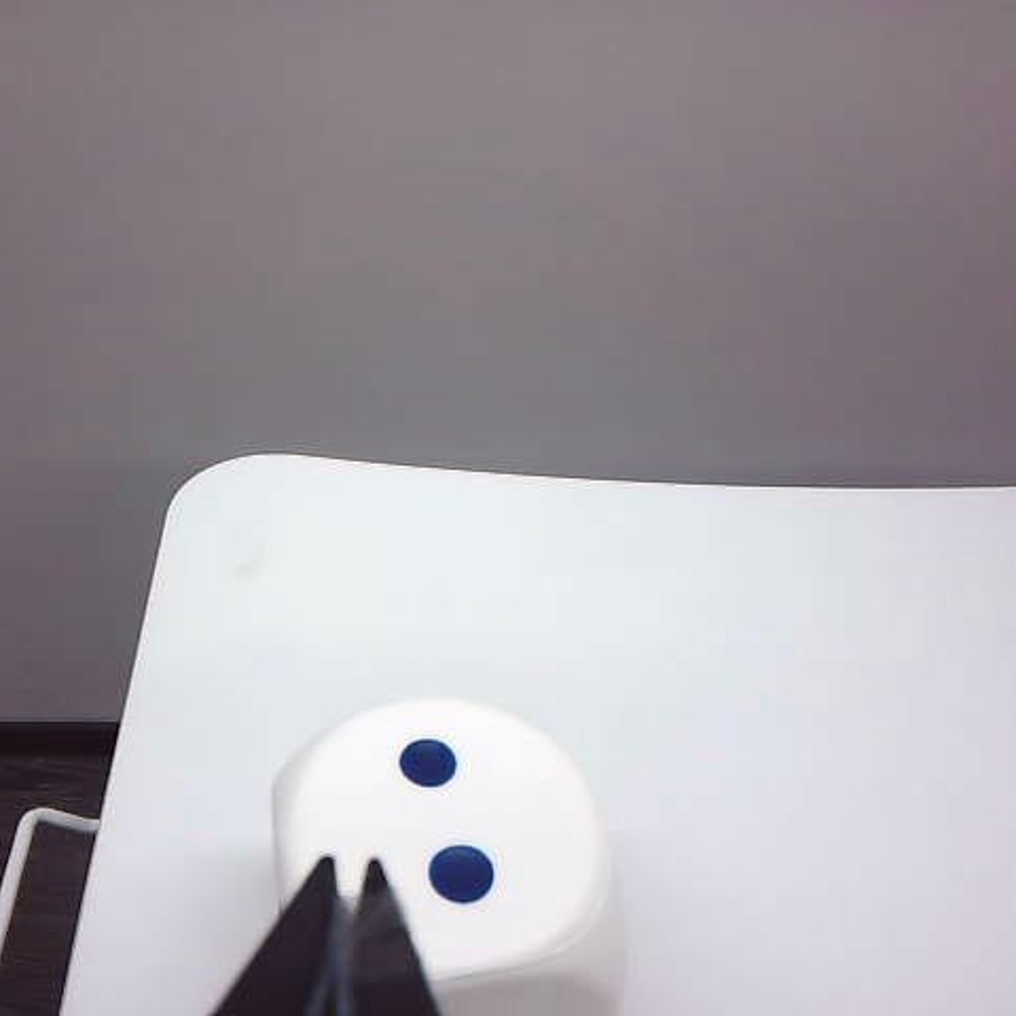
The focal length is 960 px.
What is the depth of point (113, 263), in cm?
76.7
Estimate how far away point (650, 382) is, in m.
0.857
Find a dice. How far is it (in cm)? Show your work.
Location: (517, 813)
Edge pixels: (276, 857), (610, 857)
Span in pixels = 610 − 276 = 334 px
Physical span ≈ 7.9 cm
Depth = focal length × physical span ÷ span in pixels = 960 × 7.9 ÷ 334 = 22.7 cm
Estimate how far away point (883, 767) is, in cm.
35.7
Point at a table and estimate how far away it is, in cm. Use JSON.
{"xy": [760, 678], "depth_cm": 38.8}
